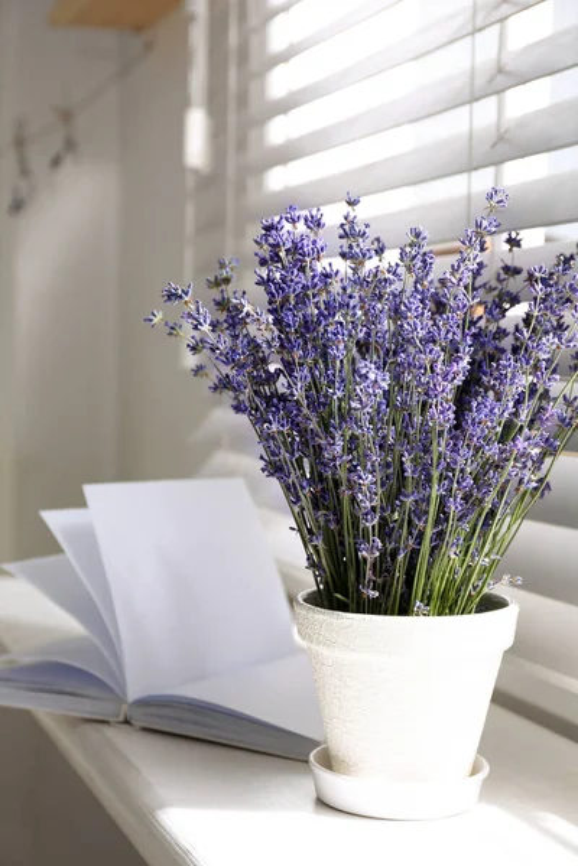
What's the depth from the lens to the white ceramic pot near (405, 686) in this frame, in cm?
roughly 94.1cm
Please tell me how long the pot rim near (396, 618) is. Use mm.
roughly 132mm
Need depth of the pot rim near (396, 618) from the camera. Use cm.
roughly 93.1cm
